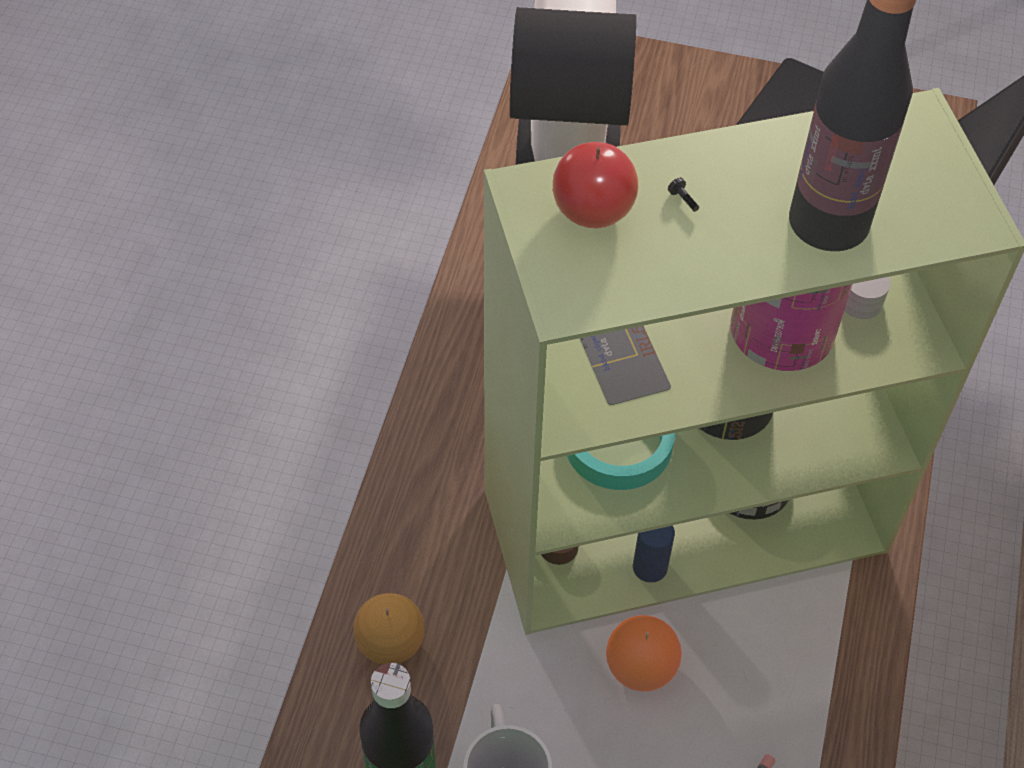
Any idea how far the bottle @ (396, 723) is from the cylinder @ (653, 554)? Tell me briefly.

They're about 1 foot apart.

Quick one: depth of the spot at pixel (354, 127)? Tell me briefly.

The camera is 9 feet from the spot at pixel (354, 127).

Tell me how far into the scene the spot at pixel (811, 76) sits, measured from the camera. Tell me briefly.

The spot at pixel (811, 76) sits about 6 feet away.

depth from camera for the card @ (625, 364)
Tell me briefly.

It's 4 feet away.

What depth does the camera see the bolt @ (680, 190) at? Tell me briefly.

Roughly 4 feet.

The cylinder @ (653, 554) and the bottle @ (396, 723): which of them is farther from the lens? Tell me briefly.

Looks like the cylinder.

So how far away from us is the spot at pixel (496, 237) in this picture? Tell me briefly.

Roughly 4 feet from the viewpoint.

